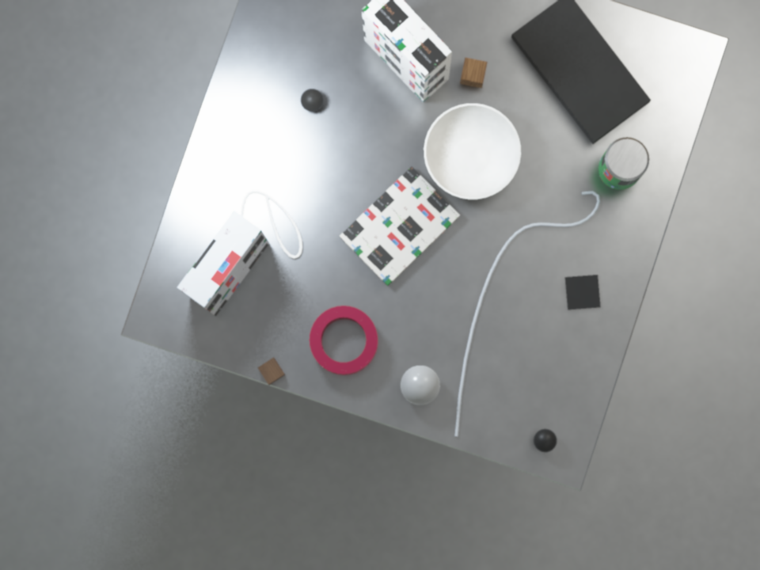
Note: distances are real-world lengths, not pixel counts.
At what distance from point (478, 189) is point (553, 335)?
0.280m

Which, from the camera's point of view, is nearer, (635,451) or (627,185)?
(627,185)

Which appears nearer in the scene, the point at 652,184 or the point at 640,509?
the point at 652,184

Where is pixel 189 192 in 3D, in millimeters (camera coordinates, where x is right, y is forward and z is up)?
(-328, 3185, 159)

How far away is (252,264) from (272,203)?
112 millimetres

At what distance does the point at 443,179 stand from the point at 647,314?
98.9 centimetres

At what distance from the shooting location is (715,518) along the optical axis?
395.2 cm

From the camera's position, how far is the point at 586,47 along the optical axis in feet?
10.413

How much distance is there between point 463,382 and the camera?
10.318 ft

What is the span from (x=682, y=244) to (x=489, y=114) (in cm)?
99.3

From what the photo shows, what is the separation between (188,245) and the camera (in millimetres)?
3177

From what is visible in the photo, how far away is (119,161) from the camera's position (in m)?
4.039

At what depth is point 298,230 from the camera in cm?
317.3

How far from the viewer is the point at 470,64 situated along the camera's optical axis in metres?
3.160

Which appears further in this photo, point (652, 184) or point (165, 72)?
point (165, 72)

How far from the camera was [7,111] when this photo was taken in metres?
4.052

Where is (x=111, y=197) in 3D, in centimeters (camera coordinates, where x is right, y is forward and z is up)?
(-58.6, 403.2, 19.1)
